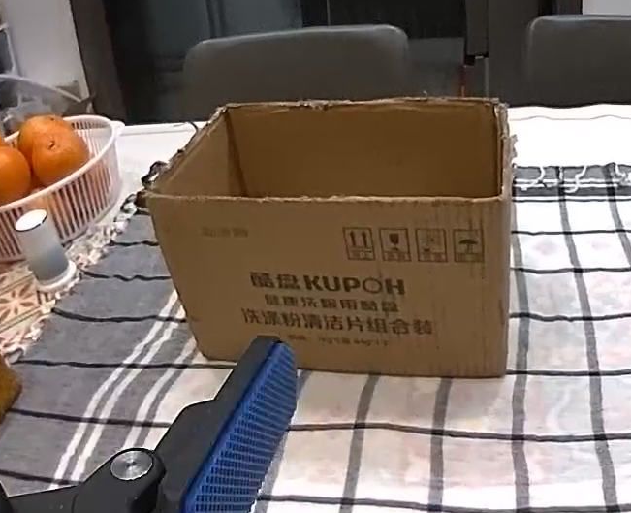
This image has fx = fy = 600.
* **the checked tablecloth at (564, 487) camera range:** 31.7 cm.
